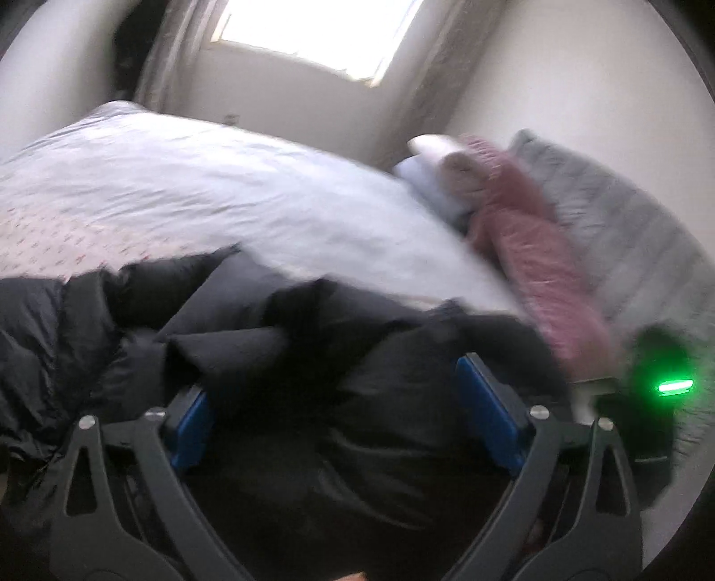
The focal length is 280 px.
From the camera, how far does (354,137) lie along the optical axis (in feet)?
6.56

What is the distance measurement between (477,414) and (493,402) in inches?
0.55

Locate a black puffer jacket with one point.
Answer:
(313,358)

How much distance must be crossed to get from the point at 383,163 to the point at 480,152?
120.8cm

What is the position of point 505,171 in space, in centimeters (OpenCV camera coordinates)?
(61.5, -44.1, 88.1)

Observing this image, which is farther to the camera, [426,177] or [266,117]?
[266,117]

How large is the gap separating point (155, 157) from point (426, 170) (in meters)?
1.06

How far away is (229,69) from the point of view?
1395 mm

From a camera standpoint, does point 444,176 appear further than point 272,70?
No

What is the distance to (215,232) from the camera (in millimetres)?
407

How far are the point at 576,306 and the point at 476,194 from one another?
560mm

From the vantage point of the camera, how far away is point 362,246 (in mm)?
578

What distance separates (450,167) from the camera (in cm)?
91.6

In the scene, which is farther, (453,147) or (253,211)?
(453,147)

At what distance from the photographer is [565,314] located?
59.0cm

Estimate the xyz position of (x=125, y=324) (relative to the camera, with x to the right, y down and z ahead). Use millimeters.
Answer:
(-185, 33, 174)

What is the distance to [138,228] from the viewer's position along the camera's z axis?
33.1cm

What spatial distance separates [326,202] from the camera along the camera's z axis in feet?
2.27
